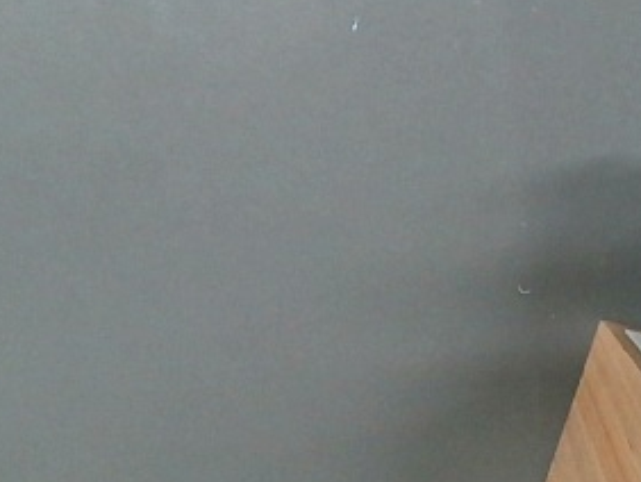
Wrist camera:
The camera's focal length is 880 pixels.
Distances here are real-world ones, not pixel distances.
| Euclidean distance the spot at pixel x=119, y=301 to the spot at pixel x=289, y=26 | 21.8 centimetres. |
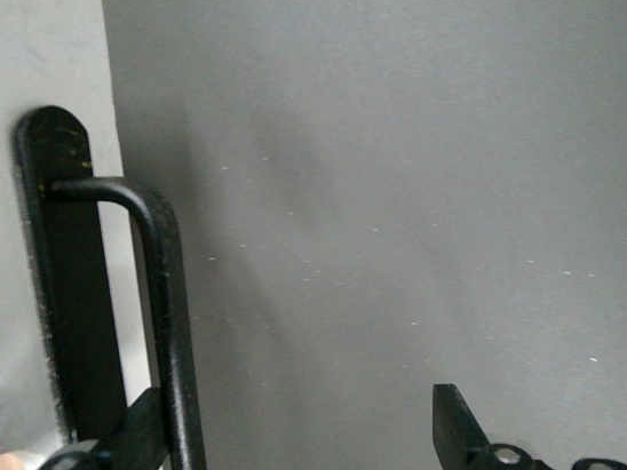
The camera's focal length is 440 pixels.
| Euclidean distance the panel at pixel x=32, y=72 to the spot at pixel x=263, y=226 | 16.0 centimetres. |
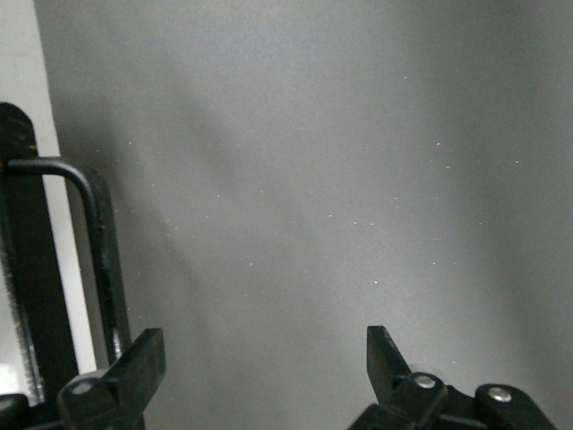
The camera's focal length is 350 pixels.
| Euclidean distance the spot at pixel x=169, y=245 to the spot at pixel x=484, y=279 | 29.7 centimetres. |
